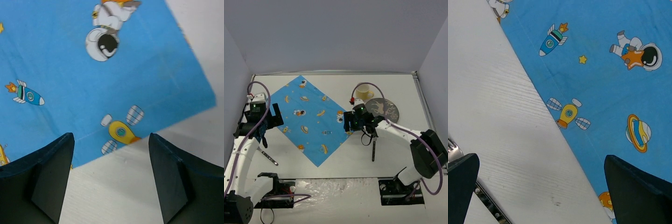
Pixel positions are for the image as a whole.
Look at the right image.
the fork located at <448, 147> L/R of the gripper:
left
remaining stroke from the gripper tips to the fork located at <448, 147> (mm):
98
